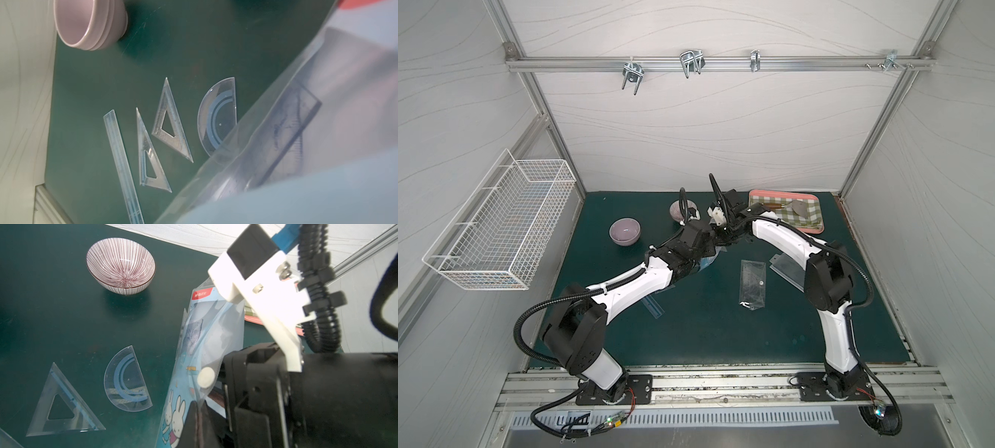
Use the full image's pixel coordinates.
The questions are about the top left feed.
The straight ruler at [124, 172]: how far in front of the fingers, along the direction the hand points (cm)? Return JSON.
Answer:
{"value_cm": 17.9}
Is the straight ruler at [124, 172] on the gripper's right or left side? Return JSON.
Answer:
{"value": "left"}
